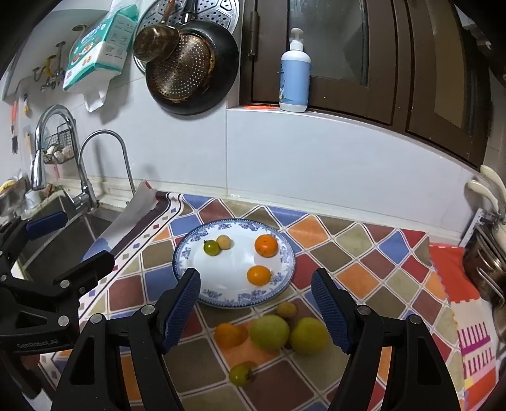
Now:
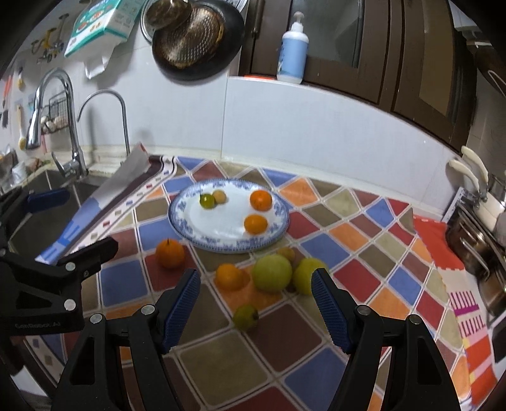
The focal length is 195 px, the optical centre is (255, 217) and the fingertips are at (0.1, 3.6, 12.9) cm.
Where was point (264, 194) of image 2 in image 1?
[269, 240]
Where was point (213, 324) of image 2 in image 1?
[211, 376]
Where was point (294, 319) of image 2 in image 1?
[289, 375]
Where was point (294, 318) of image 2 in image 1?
[289, 374]
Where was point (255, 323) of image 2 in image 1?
[249, 381]
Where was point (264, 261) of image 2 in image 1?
[263, 321]
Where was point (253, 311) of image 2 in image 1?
[247, 371]
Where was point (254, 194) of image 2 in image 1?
[259, 240]
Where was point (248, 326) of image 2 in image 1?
[242, 383]
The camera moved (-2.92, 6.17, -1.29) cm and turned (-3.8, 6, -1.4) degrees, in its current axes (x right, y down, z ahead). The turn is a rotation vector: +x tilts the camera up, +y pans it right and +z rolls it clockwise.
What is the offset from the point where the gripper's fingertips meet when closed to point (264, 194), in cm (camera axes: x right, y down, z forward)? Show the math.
Match in image 1: (269, 240)
Lens distortion: small
Without the rotation = (269, 240) rotated by (3.8, -6, 1.4) degrees = (248, 227)
Disparity in y = 227 - 194 = 33 px
Pixels from centre = 227 - 217 = 10 px
Depth = (focal length * move down - pixels from centre * move ahead) / disparity = (195 * 6.17 - 10 * (-1.29)) / 33 = (1203.15 - (-12.9)) / 33 = 1216.05 / 33 = 36.9 cm
Right of the camera = (x - centre x) * depth / focal length = (264 - 255) * 36.9 / 195 = 1.7 cm
Down from the camera = (y - centre y) * depth / focal length = (194 - 217) * 36.9 / 195 = -4.4 cm
Offset = (right, down, depth) - fingertips = (1.7, -4.4, 36.9) - (0.1, 3.6, 12.9) = (1.6, -8.0, 24.0) cm
Between the fingers? no
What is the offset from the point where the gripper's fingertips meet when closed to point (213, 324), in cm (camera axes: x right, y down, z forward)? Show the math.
Match in image 1: (211, 376)
Lens distortion: too large to triangulate
Estimated depth: about 19.3 cm
Right of the camera: about -4.8 cm
Down from the camera: about 12.1 cm
Offset = (right, down, depth) - fingertips = (-4.8, 12.1, 19.3) - (0.1, 3.6, 12.9) = (-4.9, 8.5, 6.4) cm
Between the fingers? no
